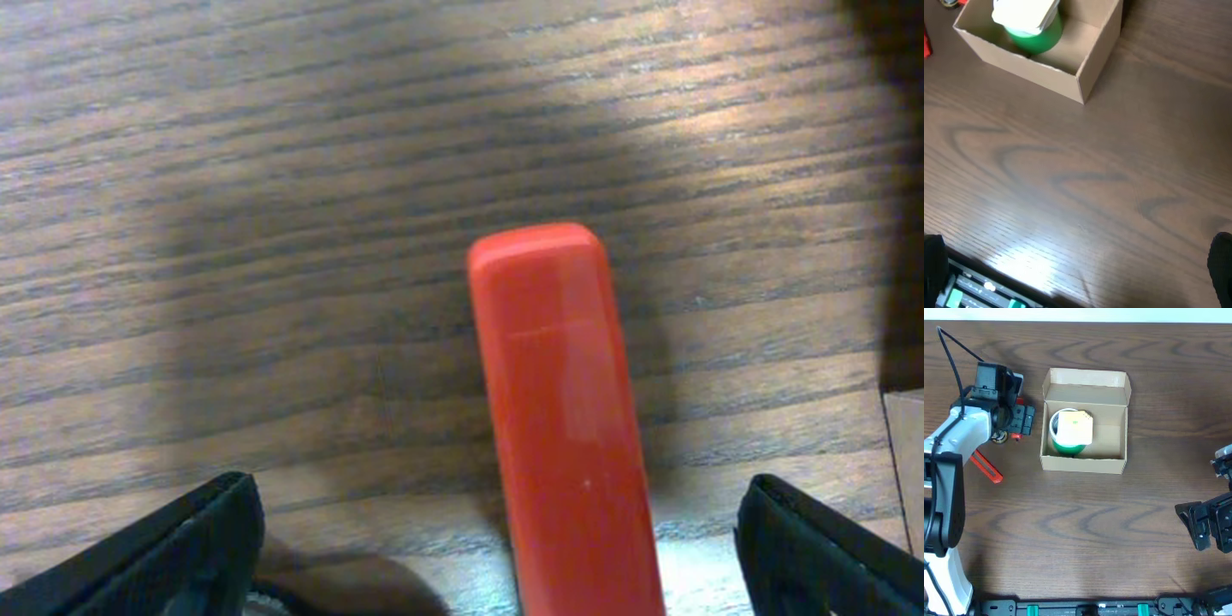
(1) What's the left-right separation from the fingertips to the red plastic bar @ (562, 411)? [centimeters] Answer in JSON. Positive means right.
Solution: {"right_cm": 1.0}
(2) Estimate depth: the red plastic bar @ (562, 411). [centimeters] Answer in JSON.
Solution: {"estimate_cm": 7.5}
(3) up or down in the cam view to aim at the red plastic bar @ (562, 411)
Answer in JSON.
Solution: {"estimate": "up"}
